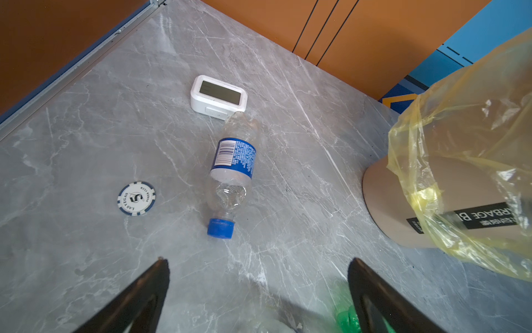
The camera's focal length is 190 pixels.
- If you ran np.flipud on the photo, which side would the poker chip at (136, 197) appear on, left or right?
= left
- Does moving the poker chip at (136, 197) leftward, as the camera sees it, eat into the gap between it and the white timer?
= no
